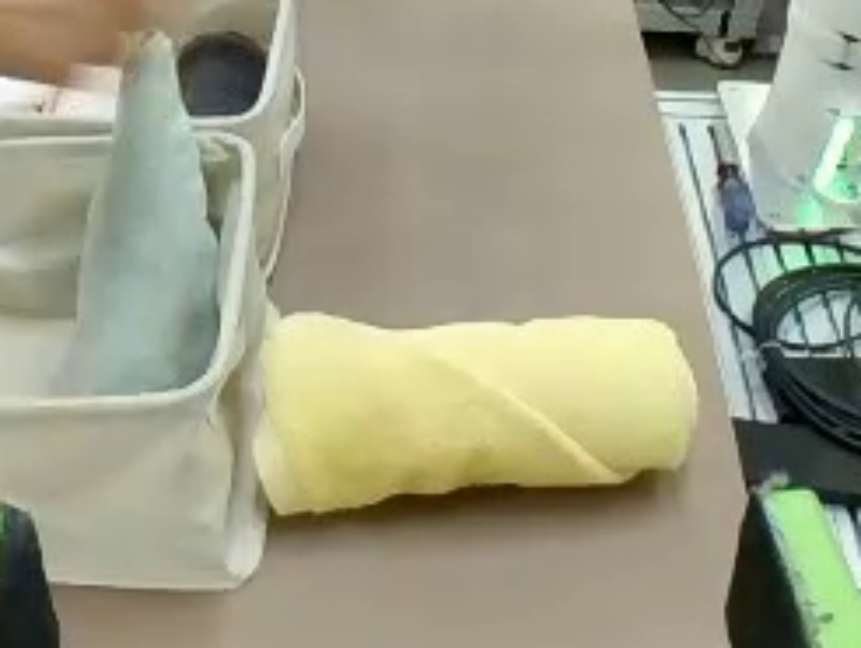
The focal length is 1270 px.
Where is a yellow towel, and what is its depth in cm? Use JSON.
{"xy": [586, 401], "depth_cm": 64.1}
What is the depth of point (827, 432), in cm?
88.7
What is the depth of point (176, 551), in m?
0.60
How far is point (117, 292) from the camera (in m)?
0.63
